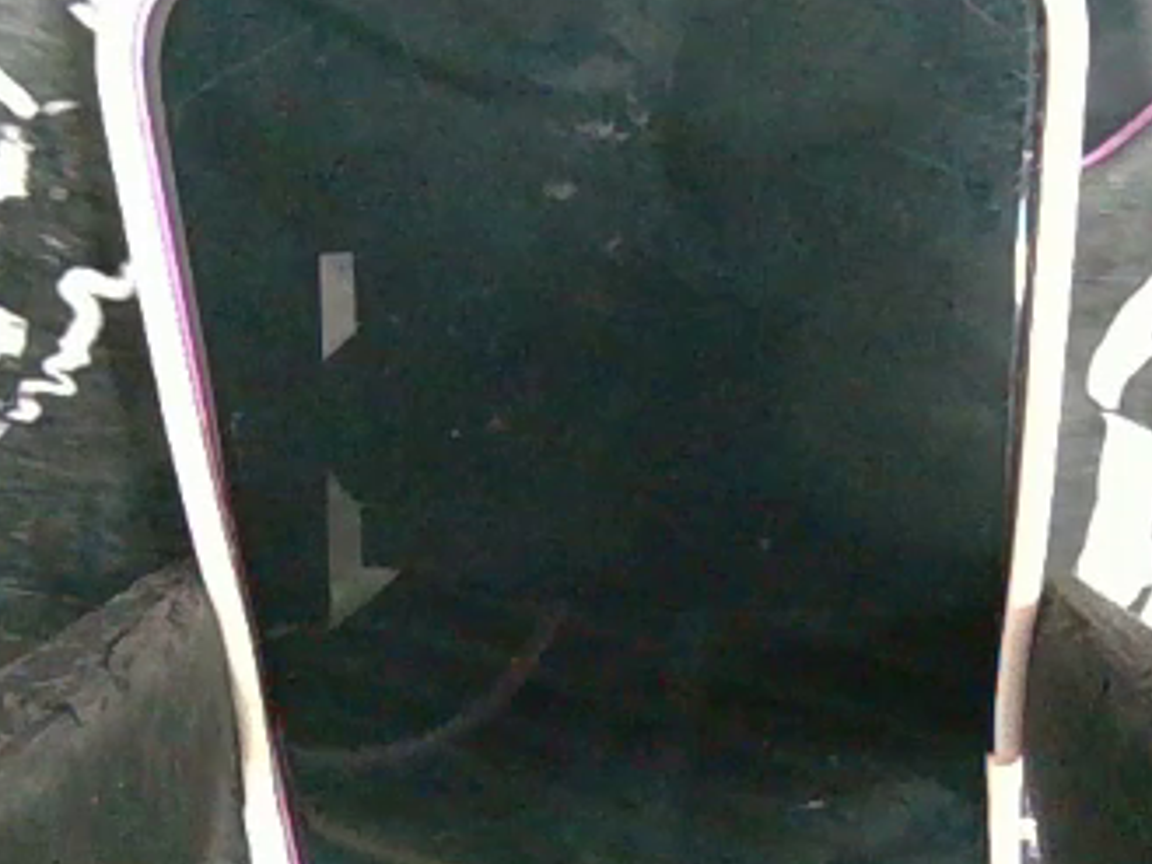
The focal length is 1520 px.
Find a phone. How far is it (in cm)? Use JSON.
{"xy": [590, 127], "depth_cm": 12.1}
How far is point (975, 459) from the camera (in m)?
0.135
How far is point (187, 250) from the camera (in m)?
0.121
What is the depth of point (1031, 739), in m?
0.138
